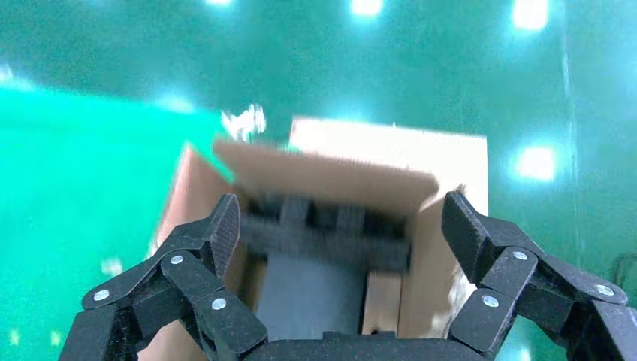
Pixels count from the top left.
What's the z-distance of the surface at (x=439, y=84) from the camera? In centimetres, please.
50.3 cm
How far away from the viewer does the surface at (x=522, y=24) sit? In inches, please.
20.2 in
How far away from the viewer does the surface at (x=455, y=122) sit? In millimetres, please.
492 mm
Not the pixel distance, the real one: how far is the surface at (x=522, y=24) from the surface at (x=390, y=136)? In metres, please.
0.282 m
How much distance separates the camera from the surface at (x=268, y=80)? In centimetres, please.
51.3 cm
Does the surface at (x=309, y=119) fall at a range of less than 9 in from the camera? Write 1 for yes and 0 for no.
0
